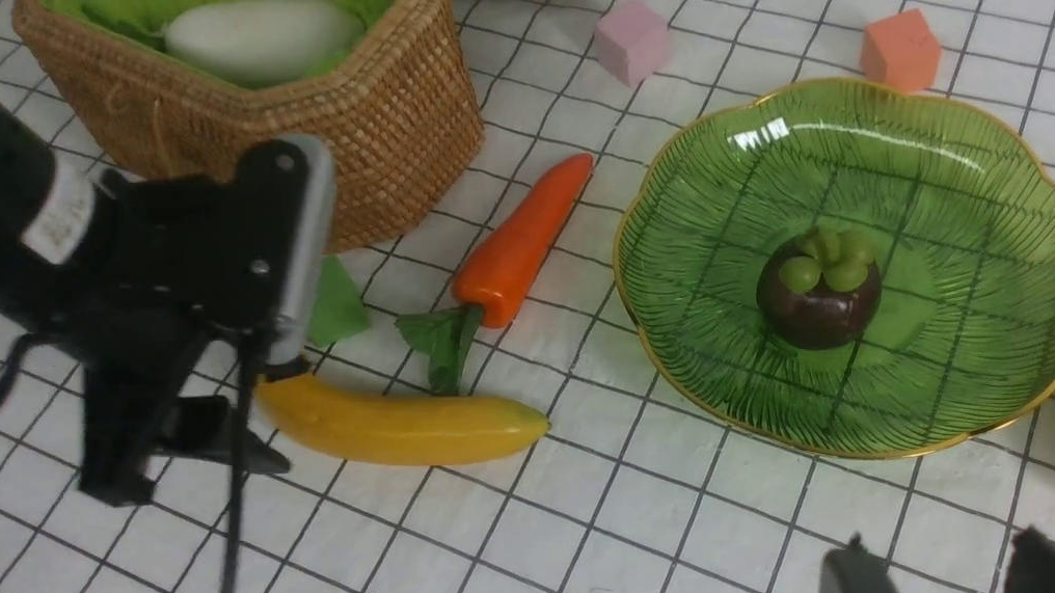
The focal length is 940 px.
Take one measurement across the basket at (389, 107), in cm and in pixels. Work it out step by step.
Actual size: about 25.9 cm
Edges: (85, 125), (482, 125)
Size in the image = 482 - 85 = 397 px
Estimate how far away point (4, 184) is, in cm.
29.3
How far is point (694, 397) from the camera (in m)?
0.477
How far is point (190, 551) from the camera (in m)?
0.511
